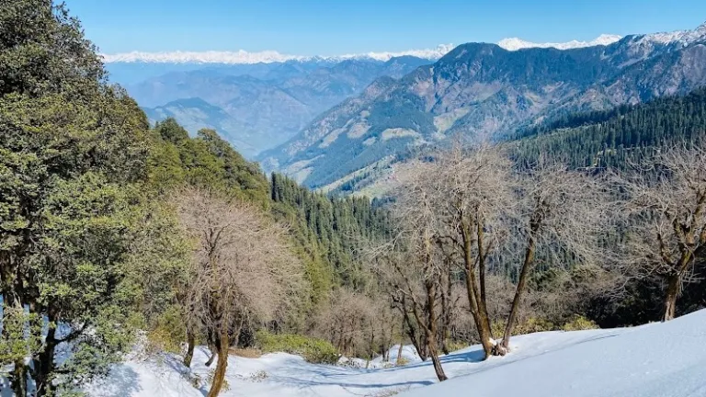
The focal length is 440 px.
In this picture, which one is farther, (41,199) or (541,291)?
(541,291)

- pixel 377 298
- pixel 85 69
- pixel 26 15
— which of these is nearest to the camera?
pixel 26 15

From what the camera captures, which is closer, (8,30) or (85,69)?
(8,30)

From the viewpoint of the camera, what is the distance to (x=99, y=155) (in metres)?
12.0

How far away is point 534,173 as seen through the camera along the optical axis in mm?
15055

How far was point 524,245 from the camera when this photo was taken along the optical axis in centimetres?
1609

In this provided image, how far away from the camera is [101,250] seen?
11000 millimetres

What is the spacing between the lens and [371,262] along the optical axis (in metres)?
16.5

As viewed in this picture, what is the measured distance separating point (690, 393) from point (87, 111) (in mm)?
13368

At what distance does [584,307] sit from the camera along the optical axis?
150 ft

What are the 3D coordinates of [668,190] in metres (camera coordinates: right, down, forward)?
(12.56, -0.31, 17.38)

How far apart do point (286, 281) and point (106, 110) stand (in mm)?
14952

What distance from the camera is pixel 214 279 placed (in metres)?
15.9

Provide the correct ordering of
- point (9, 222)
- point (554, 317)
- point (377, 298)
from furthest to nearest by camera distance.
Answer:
1. point (377, 298)
2. point (554, 317)
3. point (9, 222)

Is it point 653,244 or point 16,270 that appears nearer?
point 16,270

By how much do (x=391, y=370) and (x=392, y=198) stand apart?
31.3ft

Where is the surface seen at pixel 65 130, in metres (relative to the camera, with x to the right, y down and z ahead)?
(-6.70, -1.60, 10.19)

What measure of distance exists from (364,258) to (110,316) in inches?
350

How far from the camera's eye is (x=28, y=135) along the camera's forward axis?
9.99 meters

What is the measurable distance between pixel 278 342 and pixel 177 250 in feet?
92.7

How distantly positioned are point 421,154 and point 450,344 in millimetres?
23917

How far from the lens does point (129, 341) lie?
1144 centimetres

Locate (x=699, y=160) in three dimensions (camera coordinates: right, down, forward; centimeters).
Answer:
(1329, -147, 1678)
